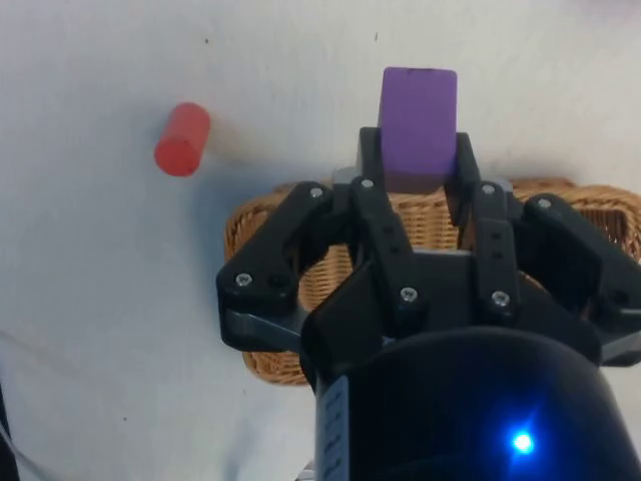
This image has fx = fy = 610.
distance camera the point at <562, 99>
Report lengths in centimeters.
Roughly 43.2 centimeters from the viewpoint.
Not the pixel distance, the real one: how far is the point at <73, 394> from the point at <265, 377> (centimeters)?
Around 22.8 centimeters.
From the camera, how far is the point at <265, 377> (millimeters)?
I'd estimate 511 millimeters.
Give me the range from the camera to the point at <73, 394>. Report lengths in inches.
24.1 inches from the camera.
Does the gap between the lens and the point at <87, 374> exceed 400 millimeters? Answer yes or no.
yes
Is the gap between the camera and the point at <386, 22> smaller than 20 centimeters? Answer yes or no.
no
